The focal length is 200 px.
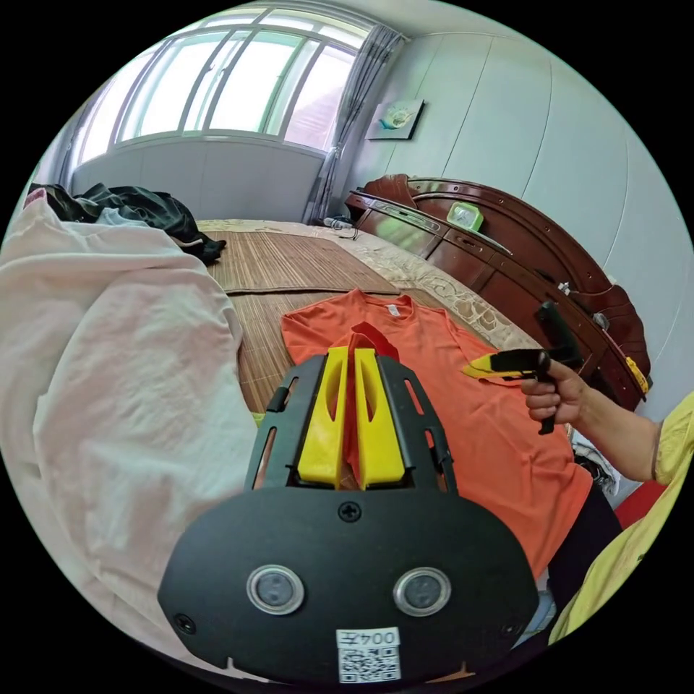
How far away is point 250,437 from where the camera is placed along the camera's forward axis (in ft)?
0.586

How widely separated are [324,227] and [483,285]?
1066 mm

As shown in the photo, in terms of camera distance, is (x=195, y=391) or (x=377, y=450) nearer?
(x=377, y=450)

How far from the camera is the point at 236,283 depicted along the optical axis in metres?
0.445

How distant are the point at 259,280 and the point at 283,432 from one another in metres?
0.522

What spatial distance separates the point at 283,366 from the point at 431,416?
278 mm

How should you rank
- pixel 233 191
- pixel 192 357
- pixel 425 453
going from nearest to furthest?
pixel 425 453 → pixel 192 357 → pixel 233 191

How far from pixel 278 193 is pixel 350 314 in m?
1.711

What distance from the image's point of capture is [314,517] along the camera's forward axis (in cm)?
4.4

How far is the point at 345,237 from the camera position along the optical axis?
1195mm

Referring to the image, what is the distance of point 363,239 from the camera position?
1.214 m

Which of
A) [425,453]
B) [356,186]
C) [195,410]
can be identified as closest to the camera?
[425,453]

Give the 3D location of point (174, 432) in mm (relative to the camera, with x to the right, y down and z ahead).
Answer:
(-150, 67, 127)

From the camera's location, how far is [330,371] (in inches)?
3.98

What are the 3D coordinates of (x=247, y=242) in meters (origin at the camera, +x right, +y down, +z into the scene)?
(-0.423, -0.461, 0.707)

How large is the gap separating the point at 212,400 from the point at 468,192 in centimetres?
153.5

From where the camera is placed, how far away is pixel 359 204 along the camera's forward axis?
4.504ft

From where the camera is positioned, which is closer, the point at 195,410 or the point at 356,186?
the point at 195,410

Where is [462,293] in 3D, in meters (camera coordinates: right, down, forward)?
(0.521, -0.279, 0.839)

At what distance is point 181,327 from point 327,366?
0.682 ft

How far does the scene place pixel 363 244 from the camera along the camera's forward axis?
117.0 centimetres

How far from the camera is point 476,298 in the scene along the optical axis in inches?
31.85
